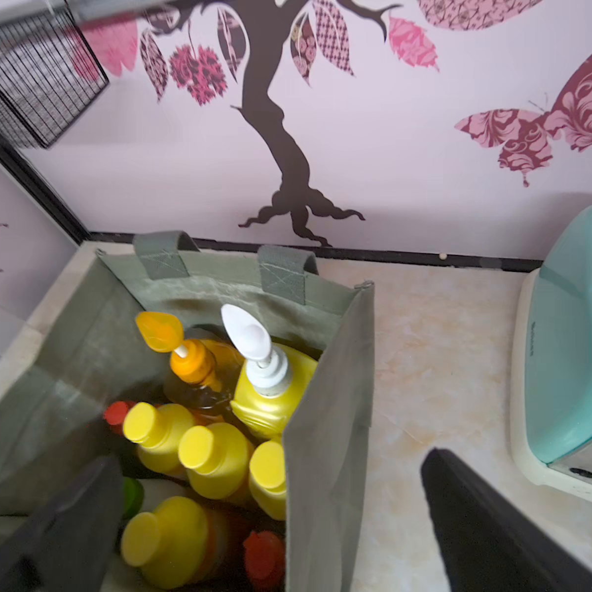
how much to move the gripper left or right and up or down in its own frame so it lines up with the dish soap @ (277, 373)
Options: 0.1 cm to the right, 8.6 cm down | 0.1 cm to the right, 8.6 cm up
0.1 cm to the right, 8.6 cm down

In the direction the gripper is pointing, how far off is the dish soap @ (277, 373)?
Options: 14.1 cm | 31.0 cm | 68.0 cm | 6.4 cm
14.1 cm

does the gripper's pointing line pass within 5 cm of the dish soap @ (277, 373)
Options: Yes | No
No

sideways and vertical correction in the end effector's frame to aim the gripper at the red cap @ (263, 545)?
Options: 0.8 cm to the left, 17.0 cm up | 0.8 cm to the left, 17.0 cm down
0.8 cm to the left, 17.0 cm down

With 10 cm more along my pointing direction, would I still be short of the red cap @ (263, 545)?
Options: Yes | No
No

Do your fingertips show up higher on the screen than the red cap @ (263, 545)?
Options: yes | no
yes

